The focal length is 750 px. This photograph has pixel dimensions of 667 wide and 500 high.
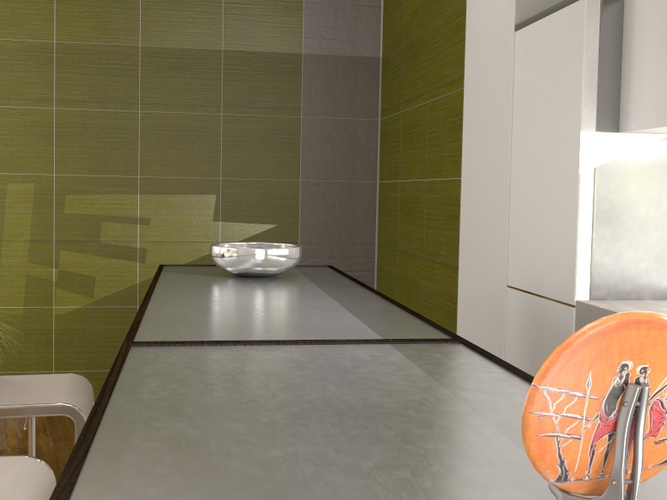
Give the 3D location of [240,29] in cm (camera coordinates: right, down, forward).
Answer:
(-60, -143, 477)

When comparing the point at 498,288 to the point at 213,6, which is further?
the point at 213,6

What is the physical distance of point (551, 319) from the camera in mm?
2630

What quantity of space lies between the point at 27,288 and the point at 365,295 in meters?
3.24

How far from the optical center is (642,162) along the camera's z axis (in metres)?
2.48

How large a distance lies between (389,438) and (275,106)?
4148mm

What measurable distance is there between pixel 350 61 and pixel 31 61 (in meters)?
2.02

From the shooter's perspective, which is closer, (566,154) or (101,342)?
(566,154)

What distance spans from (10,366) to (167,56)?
2205mm

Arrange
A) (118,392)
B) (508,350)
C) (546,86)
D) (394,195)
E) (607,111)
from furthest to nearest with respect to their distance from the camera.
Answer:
1. (394,195)
2. (508,350)
3. (546,86)
4. (607,111)
5. (118,392)

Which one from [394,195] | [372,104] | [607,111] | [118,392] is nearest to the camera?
[118,392]

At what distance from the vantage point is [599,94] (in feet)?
7.97

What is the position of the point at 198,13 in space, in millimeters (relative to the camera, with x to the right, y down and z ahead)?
(-863, -1511, 4716)

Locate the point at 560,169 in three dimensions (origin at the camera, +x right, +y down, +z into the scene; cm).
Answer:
(77, -28, 256)

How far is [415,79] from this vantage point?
4.20m

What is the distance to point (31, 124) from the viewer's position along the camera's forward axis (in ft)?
15.0

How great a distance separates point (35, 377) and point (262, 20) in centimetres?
296

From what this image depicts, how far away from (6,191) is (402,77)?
2.55 m

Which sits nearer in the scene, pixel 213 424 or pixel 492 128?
pixel 213 424

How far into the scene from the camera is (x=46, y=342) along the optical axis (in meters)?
4.71

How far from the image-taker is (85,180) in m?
4.67

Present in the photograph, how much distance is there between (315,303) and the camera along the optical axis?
1959 mm

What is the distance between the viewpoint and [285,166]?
4.90 metres
